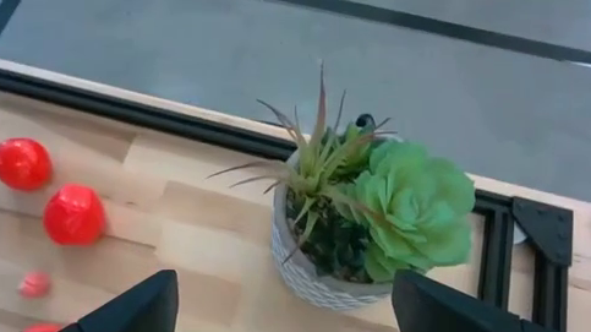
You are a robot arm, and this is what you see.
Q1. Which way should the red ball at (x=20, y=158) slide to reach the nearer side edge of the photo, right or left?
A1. Left.

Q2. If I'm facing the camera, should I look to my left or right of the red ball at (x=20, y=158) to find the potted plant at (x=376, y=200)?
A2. Left.

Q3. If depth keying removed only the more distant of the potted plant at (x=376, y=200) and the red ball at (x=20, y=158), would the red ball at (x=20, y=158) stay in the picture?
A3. No.

